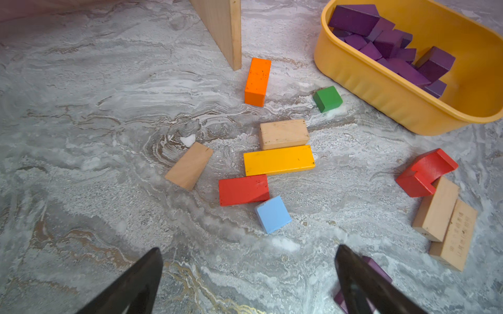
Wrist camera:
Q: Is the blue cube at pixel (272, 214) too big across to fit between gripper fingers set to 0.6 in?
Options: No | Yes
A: Yes
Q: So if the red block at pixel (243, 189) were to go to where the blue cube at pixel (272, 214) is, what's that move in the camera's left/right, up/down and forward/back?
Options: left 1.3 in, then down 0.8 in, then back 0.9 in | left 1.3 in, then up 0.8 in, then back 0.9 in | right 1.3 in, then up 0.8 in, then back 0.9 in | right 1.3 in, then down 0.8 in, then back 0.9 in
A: right 1.3 in, then down 0.8 in, then back 0.9 in
